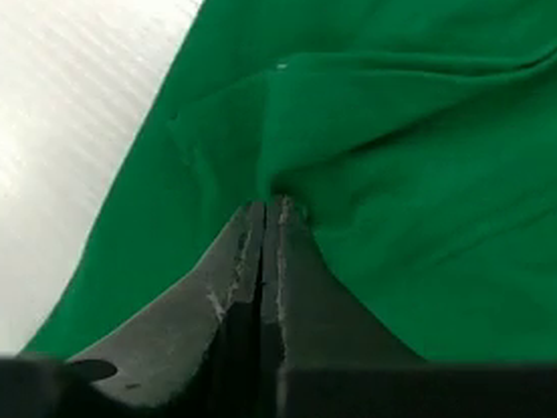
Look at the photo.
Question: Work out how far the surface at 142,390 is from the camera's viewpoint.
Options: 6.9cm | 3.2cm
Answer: 6.9cm

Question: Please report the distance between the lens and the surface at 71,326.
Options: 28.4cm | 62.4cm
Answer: 28.4cm

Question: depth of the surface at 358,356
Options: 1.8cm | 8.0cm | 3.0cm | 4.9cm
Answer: 8.0cm

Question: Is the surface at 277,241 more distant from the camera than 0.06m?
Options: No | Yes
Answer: Yes

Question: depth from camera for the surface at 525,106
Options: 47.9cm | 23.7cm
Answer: 23.7cm

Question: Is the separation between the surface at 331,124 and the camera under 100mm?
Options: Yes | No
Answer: No

